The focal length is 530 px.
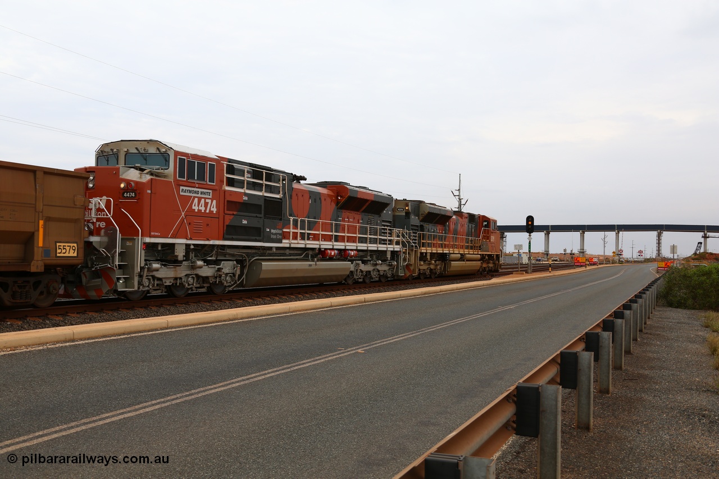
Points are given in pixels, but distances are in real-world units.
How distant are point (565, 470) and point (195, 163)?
13272 millimetres

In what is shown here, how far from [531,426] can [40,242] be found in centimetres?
1122

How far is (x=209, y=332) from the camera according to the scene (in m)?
11.1

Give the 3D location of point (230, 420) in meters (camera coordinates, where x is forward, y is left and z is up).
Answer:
(5.84, 1.41, -1.99)

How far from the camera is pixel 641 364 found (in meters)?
10.0

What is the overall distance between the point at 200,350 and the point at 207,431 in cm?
399

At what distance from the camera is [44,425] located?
17.9 feet

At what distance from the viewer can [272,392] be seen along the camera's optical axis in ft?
22.8

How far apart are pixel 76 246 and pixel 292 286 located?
12.7 metres

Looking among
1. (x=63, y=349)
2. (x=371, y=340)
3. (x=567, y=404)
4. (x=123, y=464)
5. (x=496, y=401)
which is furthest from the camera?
(x=371, y=340)

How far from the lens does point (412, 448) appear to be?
17.3 feet

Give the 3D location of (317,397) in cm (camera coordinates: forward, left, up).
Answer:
(685, 54, -203)

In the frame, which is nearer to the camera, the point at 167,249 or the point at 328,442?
the point at 328,442

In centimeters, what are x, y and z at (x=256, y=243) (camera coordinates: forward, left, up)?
(1788, 345, -15)

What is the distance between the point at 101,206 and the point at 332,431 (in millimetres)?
10568

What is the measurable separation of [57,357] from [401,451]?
19.7 feet

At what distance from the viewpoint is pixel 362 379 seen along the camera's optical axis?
779 centimetres

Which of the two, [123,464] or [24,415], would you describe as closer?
[123,464]

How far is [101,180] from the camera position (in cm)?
1420

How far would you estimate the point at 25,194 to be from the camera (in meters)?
11.3

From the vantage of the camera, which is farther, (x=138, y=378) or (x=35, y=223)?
(x=35, y=223)

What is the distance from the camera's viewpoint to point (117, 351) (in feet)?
29.4

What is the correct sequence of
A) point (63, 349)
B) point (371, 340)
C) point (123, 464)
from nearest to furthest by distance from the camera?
point (123, 464) < point (63, 349) < point (371, 340)
